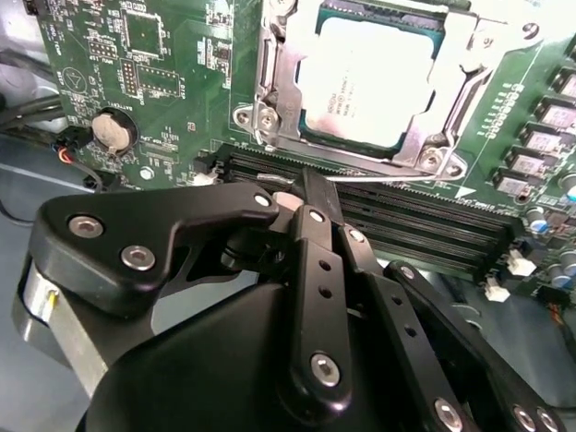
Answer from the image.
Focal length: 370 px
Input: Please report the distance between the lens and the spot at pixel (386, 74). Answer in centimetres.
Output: 13.1 cm
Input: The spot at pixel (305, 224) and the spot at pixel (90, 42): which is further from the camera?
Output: the spot at pixel (90, 42)
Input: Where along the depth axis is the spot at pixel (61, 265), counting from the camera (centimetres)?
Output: 7.0 cm
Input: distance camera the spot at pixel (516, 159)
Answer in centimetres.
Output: 14.1 cm
